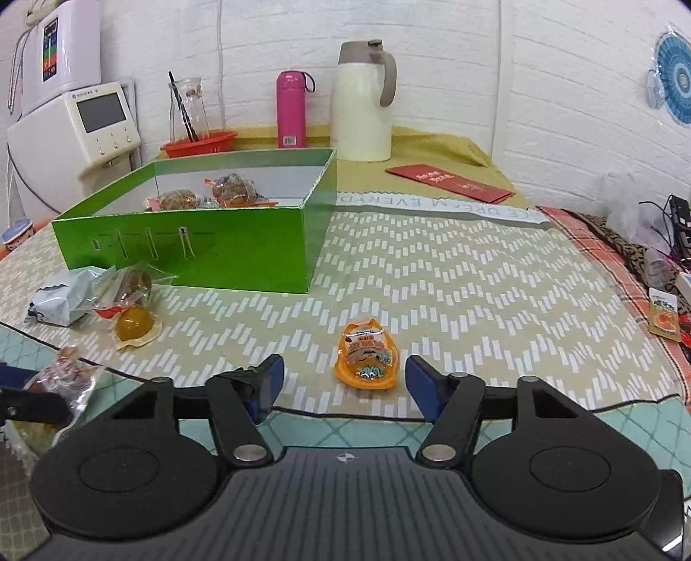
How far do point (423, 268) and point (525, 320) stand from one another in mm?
98

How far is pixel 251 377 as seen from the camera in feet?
0.327

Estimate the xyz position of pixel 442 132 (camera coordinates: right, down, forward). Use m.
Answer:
(0.220, -0.343, 0.667)

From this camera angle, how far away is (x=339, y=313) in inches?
8.66

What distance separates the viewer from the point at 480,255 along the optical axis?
0.942 feet

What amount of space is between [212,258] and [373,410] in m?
0.158

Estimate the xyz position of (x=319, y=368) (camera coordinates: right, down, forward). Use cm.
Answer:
(-1.6, 5.0, 17.9)

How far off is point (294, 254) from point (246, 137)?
2.042 feet

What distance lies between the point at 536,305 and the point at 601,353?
6.8cm

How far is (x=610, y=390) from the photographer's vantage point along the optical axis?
0.148m

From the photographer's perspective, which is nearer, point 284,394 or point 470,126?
point 284,394

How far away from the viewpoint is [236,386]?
94 millimetres

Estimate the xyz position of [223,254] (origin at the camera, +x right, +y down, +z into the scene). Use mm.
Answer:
(-90, -19, 223)

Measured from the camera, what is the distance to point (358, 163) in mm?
599

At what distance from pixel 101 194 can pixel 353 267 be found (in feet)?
1.029

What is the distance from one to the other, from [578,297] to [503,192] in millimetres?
281

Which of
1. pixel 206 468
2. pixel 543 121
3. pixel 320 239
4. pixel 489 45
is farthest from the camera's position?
pixel 543 121

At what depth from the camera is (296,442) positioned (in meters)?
0.139

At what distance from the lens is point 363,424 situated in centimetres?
14.7

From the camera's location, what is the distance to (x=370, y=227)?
337mm

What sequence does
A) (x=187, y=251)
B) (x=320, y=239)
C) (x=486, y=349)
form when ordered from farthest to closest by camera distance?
(x=320, y=239)
(x=187, y=251)
(x=486, y=349)

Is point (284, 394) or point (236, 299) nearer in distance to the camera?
point (284, 394)

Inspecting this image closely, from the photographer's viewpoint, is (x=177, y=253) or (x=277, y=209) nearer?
(x=277, y=209)
